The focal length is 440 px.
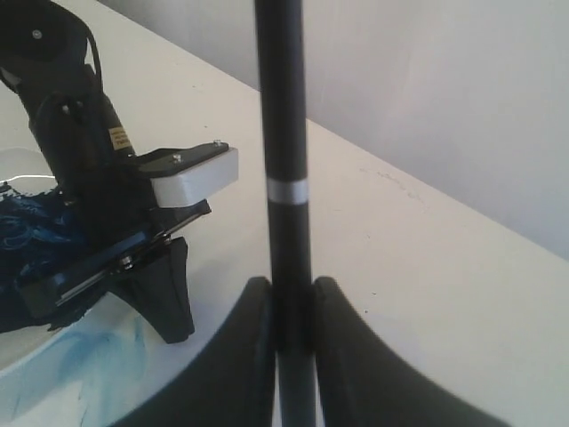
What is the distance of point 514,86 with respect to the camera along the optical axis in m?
0.502

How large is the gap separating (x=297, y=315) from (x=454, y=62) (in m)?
0.522

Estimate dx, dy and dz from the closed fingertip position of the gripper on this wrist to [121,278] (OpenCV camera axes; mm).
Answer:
(-119, 27, 200)

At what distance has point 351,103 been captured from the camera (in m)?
0.692

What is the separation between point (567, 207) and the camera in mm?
505

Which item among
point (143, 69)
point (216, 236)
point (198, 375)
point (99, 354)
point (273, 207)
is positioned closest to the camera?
point (198, 375)

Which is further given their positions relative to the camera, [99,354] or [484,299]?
[484,299]

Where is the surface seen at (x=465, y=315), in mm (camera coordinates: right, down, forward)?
(164, 109, 398)

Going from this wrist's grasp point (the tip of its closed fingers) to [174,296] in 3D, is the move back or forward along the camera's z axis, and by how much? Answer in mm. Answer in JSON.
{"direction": "forward", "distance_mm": 215}

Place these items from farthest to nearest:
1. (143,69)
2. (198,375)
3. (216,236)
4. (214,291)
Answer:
(143,69)
(216,236)
(214,291)
(198,375)

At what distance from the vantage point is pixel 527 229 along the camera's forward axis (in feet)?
1.802

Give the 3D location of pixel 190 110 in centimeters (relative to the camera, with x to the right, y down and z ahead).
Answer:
(-14.2, -12.9, 67.5)

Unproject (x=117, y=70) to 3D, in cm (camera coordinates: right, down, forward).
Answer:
(-28.8, -21.6, 76.9)

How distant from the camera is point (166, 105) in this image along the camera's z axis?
2.237ft

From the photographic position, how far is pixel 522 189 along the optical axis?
537 mm

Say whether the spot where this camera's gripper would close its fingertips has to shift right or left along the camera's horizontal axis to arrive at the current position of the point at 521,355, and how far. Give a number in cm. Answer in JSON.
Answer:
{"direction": "right", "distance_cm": 19.7}

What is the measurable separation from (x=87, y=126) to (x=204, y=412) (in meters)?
0.274

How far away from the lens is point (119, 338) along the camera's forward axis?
351 mm

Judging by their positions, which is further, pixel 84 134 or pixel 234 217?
pixel 234 217

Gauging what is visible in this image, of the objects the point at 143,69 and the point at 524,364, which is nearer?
the point at 524,364

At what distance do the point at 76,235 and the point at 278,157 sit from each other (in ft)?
1.314

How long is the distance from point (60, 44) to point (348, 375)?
29.9 centimetres

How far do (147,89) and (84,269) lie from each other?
497mm

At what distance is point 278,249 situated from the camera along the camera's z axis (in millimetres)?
100

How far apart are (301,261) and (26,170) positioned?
0.505m

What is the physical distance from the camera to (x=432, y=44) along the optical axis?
1.827 feet

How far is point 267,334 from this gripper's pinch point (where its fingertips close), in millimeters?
24
